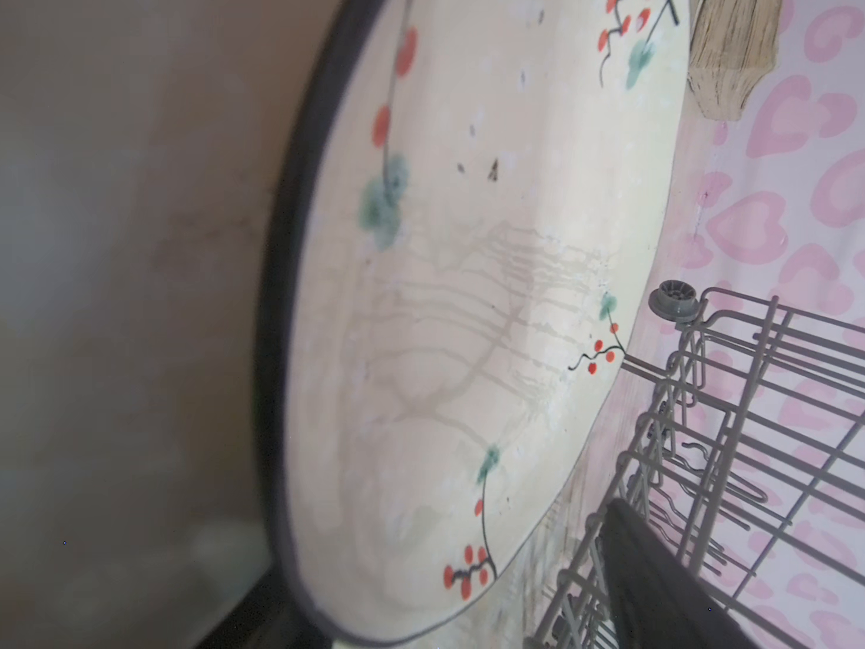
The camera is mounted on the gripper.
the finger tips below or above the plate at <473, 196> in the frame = below
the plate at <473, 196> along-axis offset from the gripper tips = 3 cm
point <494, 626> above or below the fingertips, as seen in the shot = below
